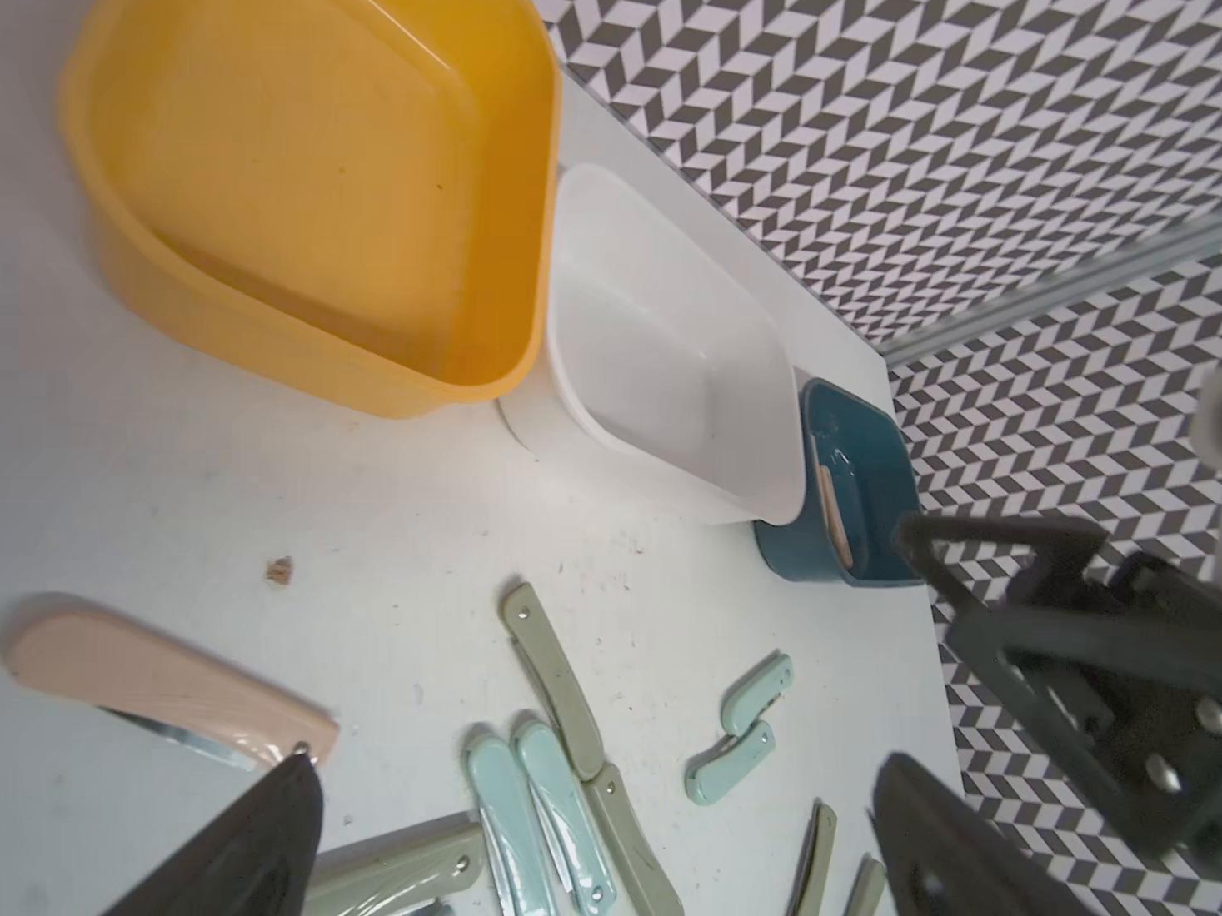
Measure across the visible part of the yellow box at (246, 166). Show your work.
True size ≈ 20.0 cm
Opposite edges: (77, 166), (554, 166)
Apparent size = 554 - 77 = 477 px
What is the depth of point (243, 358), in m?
0.21
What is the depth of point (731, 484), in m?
0.45
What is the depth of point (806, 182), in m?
0.59
